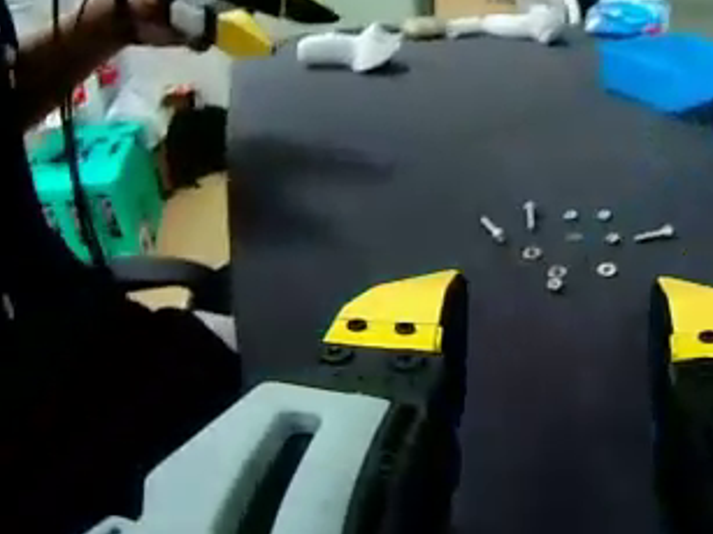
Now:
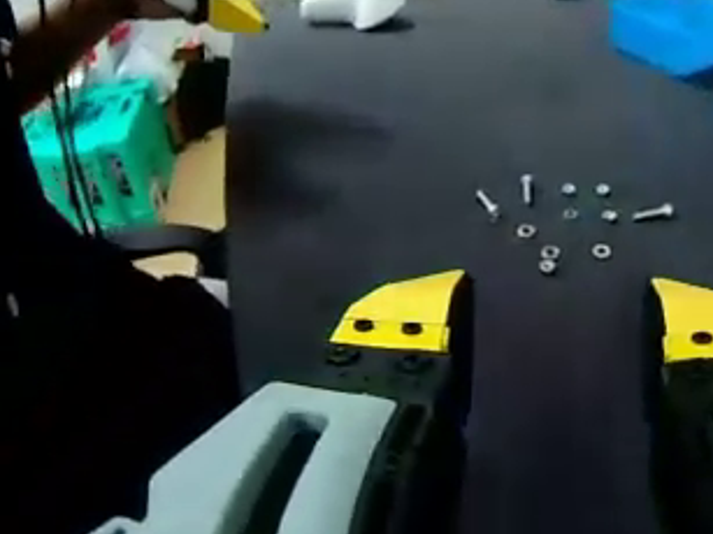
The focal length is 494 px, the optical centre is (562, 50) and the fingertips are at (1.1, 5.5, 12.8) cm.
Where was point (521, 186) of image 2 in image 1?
[524, 212]
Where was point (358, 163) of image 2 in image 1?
[361, 195]
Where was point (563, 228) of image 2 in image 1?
[568, 250]
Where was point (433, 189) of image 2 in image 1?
[437, 217]
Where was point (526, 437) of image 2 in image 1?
[538, 446]
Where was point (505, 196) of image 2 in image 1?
[508, 222]
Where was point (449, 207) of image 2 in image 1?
[454, 233]
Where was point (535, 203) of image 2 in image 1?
[538, 228]
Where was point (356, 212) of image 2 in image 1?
[361, 241]
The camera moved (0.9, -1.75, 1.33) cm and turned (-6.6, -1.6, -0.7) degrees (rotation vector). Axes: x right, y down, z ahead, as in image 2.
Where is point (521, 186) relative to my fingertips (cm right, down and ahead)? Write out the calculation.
In image 1: (524, 212)
Lens distortion: too large to triangulate
Estimated depth ≈ 31.9 cm
Right of the camera ≈ -2.8 cm
Down from the camera ≈ 9.0 cm
From the fingertips = (right, down, depth) - fingertips = (-2.8, 9.0, 31.9) - (1.1, 5.5, 12.8) = (-3.9, 3.5, 19.1) cm
Would closing now pinch that exact spot? no
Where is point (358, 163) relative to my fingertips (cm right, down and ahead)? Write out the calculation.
In image 1: (361, 195)
Lens distortion: too large to triangulate
Estimated depth ≈ 32.1 cm
Right of the camera ≈ -14.4 cm
Down from the camera ≈ 8.0 cm
From the fingertips = (right, down, depth) - fingertips = (-14.4, 8.0, 32.1) - (1.1, 5.5, 12.8) = (-15.5, 2.5, 19.3) cm
Would closing now pinch that exact spot? no
